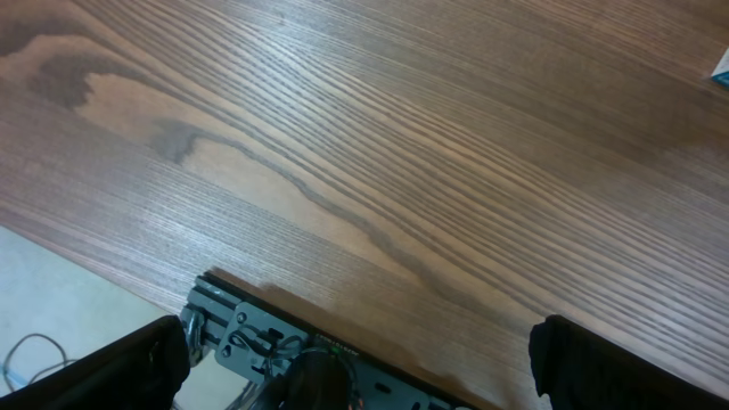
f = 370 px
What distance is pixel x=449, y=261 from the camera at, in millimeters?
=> Roughly 348 mm
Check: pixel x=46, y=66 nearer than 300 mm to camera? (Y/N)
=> N
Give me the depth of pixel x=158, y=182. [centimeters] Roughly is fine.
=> Roughly 37 cm
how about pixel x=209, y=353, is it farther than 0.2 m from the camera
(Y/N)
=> Y
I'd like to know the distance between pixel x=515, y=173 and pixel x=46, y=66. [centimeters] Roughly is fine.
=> Roughly 47 cm
